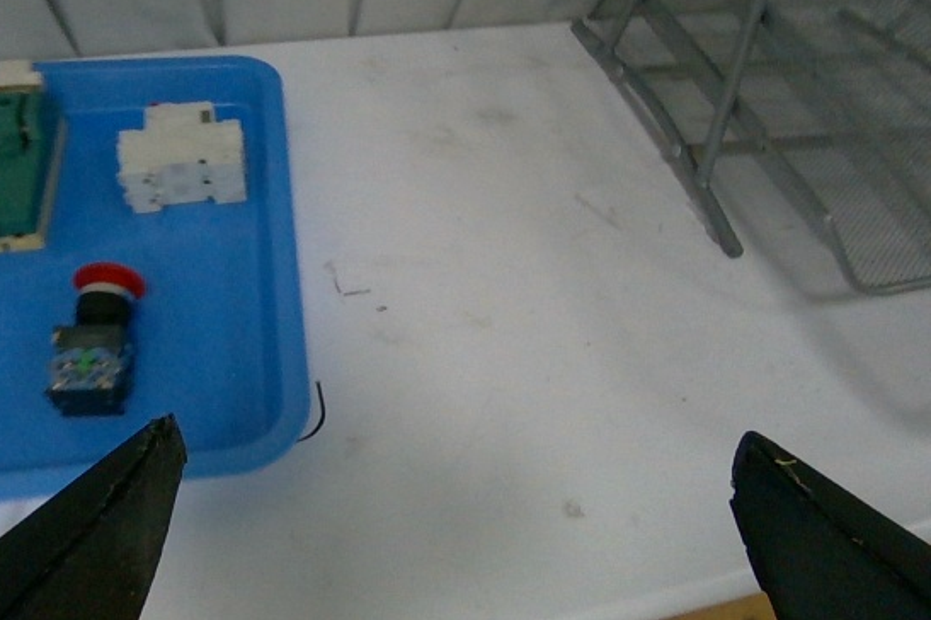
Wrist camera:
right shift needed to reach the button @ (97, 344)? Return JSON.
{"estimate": false}
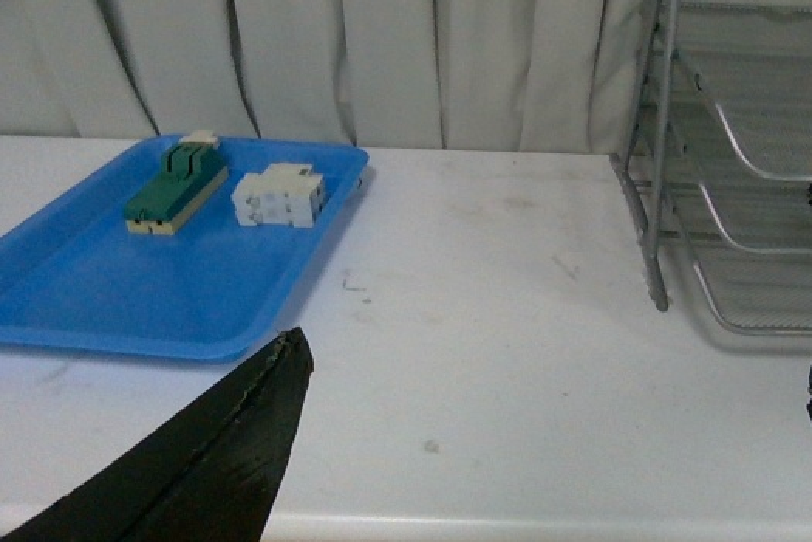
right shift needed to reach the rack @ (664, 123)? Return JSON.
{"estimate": true}
